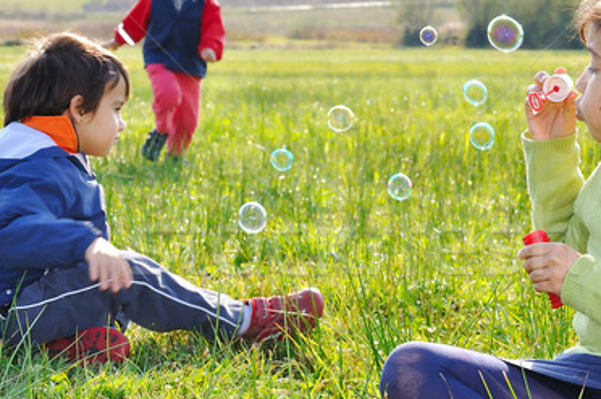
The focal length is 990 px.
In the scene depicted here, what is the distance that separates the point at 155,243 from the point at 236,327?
3.21 ft

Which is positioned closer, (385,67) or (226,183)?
(226,183)

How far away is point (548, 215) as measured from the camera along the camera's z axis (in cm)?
264

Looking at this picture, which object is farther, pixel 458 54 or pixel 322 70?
pixel 458 54

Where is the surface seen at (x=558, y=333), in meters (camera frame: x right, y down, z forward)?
(0.75, 0.39, 2.81)

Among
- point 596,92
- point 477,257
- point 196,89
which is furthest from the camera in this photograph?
point 196,89

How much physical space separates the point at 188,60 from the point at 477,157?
248cm

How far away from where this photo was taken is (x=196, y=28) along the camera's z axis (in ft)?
23.8

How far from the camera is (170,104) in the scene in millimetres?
6878

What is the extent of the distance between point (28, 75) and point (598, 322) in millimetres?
2067

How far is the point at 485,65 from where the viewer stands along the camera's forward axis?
75.8ft

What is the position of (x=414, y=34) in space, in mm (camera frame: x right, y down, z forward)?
(456, -658, 3959)

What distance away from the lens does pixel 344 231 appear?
435 cm

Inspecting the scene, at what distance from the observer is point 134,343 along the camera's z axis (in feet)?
10.4

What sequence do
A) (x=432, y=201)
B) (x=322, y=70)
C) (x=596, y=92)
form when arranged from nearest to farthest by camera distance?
1. (x=596, y=92)
2. (x=432, y=201)
3. (x=322, y=70)

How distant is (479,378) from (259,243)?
78.9 inches

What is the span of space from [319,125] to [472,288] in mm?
4499

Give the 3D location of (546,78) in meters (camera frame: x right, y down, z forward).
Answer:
(0.63, -0.31, 2.49)

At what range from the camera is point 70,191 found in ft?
10.3

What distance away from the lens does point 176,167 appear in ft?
19.6

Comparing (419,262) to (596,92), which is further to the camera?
(419,262)

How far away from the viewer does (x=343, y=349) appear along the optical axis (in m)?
2.86

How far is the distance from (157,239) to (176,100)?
3.01 m
